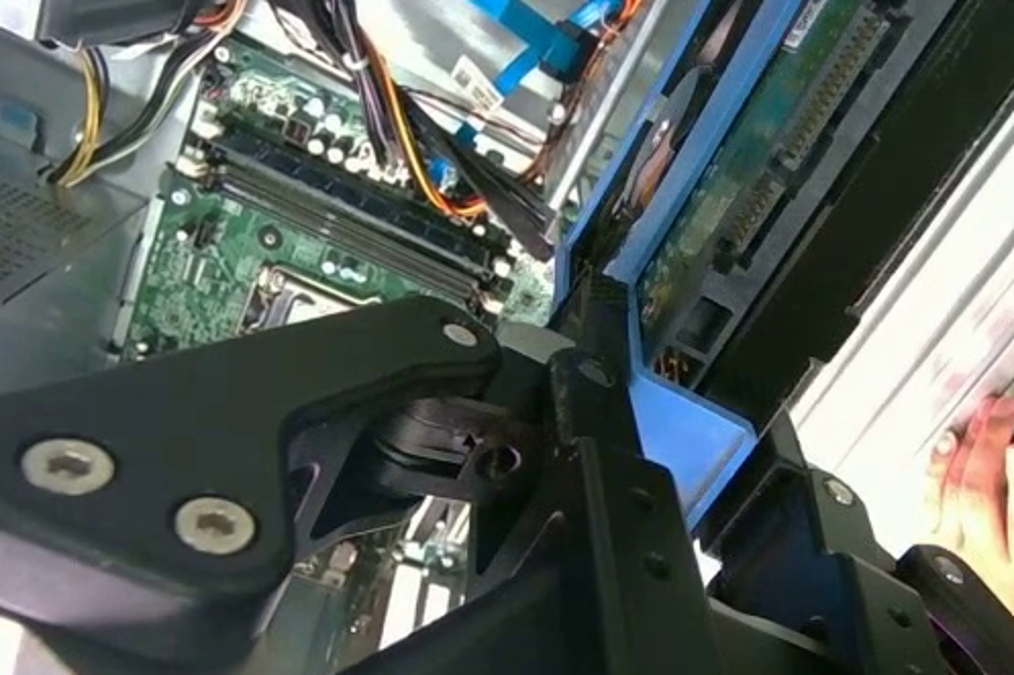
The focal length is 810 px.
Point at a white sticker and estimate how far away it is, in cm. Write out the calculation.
Location: (468, 76)
Edge pixels: (457, 62), (497, 109)
Size in the image = √((497 − 457)² + (109 − 62)²) = 62 px
Actual size ≈ 2.6 cm
Depth = focal length × actual size / size in the image = 810 × 2.6 / 62 = 34.0 cm
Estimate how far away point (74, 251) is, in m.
0.339
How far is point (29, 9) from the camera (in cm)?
21.9
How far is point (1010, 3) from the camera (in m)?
0.095
